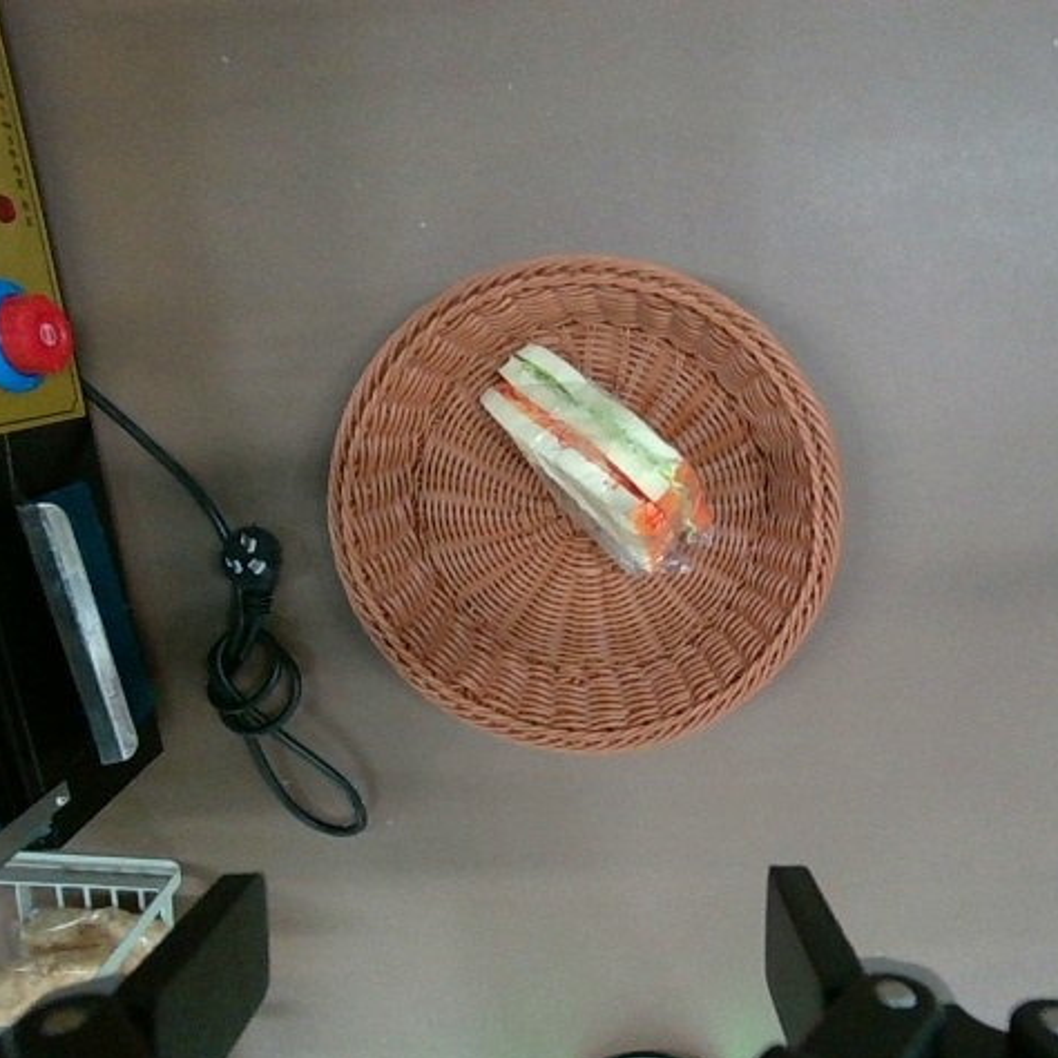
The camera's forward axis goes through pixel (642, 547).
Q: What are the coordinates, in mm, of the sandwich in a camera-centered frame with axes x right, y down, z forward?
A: (-22, -43, 437)
